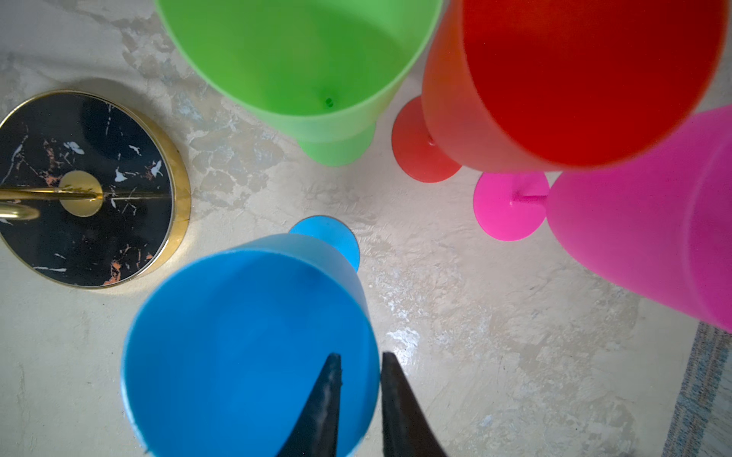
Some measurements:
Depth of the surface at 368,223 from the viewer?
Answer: It's 9.7 in away.
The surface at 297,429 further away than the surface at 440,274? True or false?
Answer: False.
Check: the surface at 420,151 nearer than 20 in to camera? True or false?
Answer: True.
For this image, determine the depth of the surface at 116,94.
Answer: The camera is 8.9 in from the surface at 116,94.
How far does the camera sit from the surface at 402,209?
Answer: It's roughly 9.7 in from the lens.
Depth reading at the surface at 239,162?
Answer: Maybe 9.3 in.
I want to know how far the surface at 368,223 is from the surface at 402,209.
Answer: roughly 1.4 in
